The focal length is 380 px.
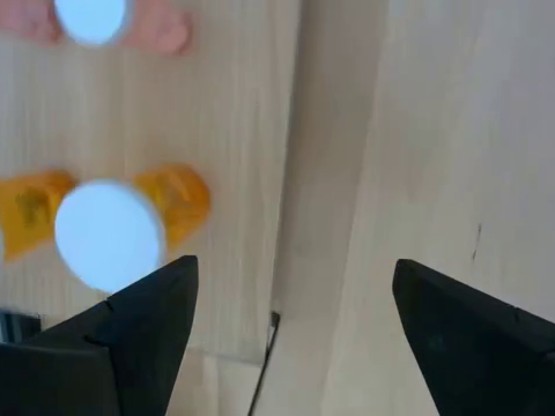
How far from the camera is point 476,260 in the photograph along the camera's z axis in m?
0.228

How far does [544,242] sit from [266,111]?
0.577ft

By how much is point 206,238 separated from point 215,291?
0.108 feet

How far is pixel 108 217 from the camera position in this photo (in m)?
0.136

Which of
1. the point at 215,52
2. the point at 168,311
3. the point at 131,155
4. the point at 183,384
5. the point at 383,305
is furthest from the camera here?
the point at 183,384

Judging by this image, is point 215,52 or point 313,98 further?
point 313,98

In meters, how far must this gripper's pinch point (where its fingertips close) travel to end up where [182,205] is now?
0.086

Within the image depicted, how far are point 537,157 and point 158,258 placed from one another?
203mm

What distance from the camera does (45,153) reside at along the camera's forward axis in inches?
8.20

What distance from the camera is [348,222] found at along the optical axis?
23.5cm

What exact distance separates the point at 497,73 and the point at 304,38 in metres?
0.104

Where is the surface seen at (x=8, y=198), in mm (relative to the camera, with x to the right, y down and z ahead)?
(-124, -5, 167)

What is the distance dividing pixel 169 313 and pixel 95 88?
159 millimetres

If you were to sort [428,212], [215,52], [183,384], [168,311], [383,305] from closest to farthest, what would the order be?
[168,311], [215,52], [428,212], [383,305], [183,384]

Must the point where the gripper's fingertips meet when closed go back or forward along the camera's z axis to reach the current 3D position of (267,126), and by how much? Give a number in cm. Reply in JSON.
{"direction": "forward", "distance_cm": 7.4}

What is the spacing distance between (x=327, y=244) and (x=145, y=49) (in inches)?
6.01

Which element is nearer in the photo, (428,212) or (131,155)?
(131,155)

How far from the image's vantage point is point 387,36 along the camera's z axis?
0.203 meters

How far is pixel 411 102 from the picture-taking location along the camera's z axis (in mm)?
210

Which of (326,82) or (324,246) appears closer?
(326,82)

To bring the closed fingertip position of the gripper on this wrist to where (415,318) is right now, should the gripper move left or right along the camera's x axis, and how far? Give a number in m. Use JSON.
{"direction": "right", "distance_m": 0.029}

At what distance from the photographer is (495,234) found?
222 mm

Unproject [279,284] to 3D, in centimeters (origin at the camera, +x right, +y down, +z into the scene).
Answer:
(0.1, 5.3, 25.6)

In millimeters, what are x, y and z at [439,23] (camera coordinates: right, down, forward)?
(84, -96, 198)

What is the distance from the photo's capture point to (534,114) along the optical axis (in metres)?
0.202

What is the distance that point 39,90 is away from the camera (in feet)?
0.650

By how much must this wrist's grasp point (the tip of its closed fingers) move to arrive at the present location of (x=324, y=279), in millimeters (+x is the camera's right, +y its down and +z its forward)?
(25, 27, 139)
